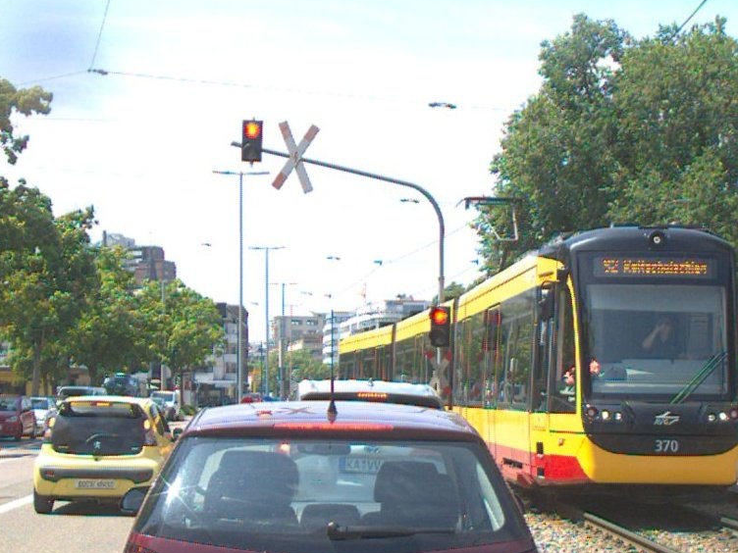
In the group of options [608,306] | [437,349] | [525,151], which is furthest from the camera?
[525,151]

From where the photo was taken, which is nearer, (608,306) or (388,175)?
(608,306)

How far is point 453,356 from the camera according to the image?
32730mm

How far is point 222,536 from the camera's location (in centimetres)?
527

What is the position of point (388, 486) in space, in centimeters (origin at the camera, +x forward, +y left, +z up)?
(569, -7, -73)

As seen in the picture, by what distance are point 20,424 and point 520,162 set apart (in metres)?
31.4

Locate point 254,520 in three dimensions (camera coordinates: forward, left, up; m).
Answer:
(5.52, 0.40, -0.82)

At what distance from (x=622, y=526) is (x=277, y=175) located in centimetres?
1261

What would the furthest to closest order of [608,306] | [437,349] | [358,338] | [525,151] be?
1. [525,151]
2. [358,338]
3. [437,349]
4. [608,306]

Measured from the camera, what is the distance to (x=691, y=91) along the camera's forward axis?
70857 mm

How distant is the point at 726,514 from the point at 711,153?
1992 inches

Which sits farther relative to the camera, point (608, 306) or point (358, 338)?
point (358, 338)

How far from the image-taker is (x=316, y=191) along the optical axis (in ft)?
98.9

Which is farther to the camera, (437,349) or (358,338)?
(358,338)

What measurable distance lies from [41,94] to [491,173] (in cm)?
2866

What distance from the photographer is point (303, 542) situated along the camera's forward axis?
16.5ft

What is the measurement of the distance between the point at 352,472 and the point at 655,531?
45.2 feet

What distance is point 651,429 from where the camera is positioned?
19799 millimetres

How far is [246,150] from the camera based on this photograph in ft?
98.1

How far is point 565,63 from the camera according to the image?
242ft

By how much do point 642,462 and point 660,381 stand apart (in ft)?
3.56

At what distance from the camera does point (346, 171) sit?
30285mm

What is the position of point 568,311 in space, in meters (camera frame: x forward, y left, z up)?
(20.20, -2.53, -0.42)
